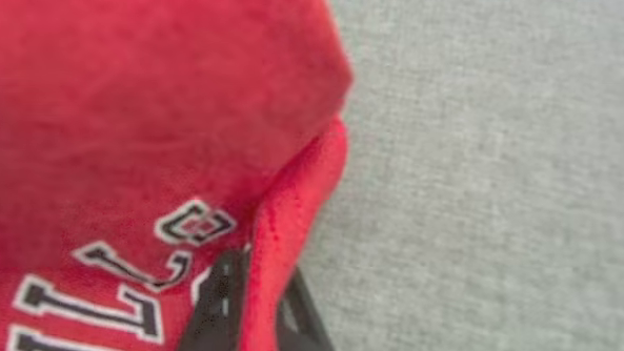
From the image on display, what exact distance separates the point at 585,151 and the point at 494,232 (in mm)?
37

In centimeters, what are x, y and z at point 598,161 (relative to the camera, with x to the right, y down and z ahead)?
(6.7, -0.3, 12.9)

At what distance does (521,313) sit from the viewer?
3.99 inches

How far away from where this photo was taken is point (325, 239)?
0.109m

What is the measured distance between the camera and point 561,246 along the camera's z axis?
0.112 m

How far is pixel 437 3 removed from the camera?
0.553ft

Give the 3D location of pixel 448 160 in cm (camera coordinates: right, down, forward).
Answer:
(3.2, -0.3, 12.5)

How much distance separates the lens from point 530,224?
0.115m

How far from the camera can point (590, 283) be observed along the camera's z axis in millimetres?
107

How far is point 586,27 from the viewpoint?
0.166 m

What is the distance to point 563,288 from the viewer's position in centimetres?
10.5

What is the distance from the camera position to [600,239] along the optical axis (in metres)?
0.114

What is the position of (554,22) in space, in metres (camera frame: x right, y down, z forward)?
(0.072, -0.045, 0.167)
